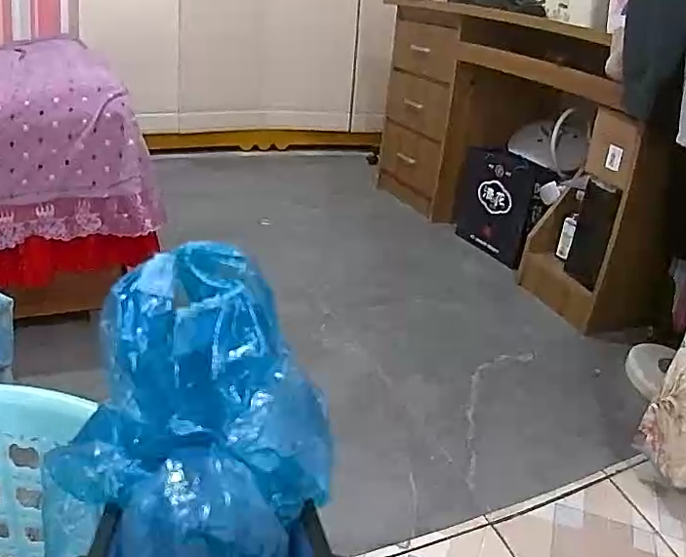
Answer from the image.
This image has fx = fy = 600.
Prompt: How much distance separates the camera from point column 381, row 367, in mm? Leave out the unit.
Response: 1213

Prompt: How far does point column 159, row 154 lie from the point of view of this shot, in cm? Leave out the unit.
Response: 242.4

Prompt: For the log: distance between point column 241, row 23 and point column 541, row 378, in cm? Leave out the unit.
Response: 187.3

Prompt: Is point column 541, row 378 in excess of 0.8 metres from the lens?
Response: yep

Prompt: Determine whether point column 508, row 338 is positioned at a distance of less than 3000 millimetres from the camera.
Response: yep

